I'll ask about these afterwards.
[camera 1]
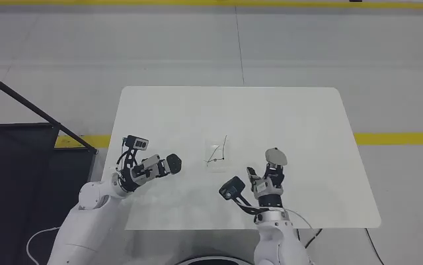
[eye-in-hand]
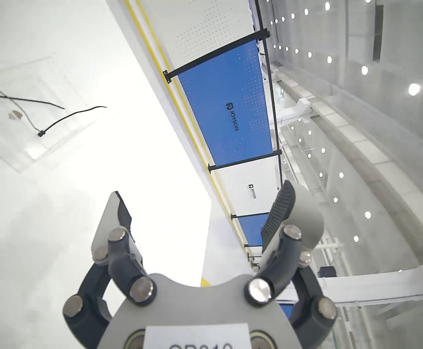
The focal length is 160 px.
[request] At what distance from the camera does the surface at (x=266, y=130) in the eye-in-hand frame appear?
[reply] The surface at (x=266, y=130) in the eye-in-hand frame sits about 204 centimeters away.
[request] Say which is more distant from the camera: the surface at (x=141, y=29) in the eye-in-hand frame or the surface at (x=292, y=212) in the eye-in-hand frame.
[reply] The surface at (x=141, y=29) in the eye-in-hand frame lies farther out.
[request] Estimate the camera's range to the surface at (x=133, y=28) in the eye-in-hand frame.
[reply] The depth is 138 centimeters.
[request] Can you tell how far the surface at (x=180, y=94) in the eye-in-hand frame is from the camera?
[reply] 200 centimeters or so.
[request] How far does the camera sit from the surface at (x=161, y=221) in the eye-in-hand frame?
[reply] That's 39 centimeters.
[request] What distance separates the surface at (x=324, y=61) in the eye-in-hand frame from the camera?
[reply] The depth is 332 centimeters.
